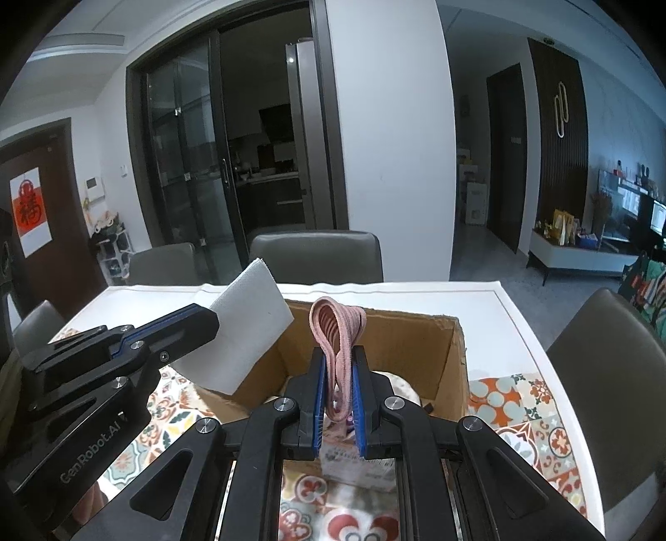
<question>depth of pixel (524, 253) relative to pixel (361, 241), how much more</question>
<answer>Approximately 1.43 meters</answer>
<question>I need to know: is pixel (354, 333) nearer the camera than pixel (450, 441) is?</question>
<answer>No</answer>
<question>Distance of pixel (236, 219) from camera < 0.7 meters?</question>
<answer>No</answer>
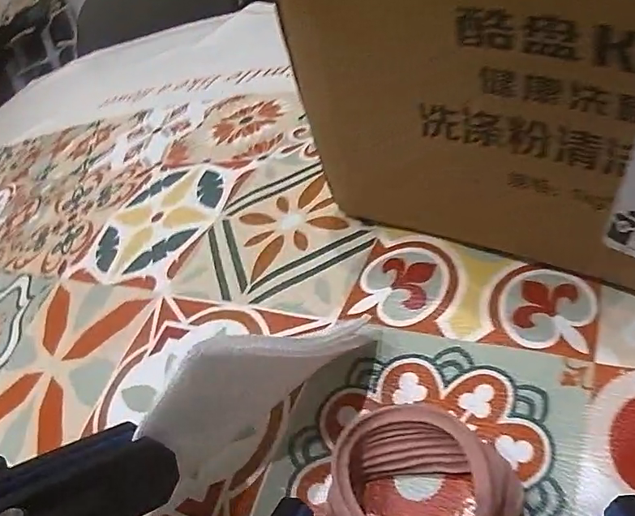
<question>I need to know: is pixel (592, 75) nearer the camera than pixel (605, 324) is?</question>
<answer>Yes</answer>
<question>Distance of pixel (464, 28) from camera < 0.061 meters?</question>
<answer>No</answer>
